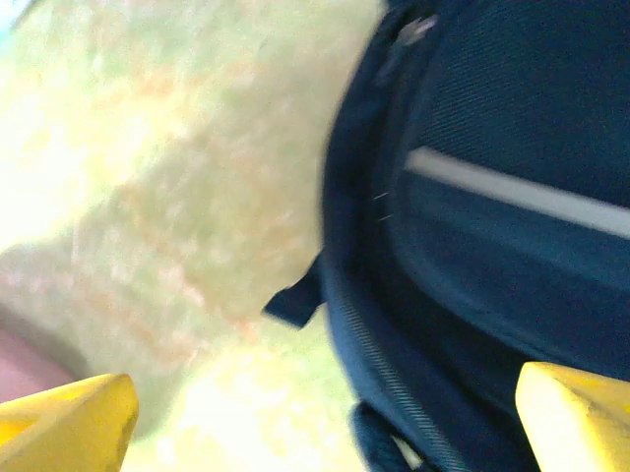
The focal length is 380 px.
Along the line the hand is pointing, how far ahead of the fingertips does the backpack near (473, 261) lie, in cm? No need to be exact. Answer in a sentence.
The remaining forward travel before the fingers are even with the backpack near (473, 261) is 8 centimetres.
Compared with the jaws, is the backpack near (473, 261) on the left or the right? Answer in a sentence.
Measured against the claw, the backpack near (473, 261) lies right.
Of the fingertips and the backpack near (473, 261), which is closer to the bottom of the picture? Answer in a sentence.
The fingertips are nearer the bottom of the picture than the backpack near (473, 261).
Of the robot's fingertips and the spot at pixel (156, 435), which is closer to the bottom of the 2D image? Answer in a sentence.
The spot at pixel (156, 435) is closer to the bottom edge than the robot's fingertips.
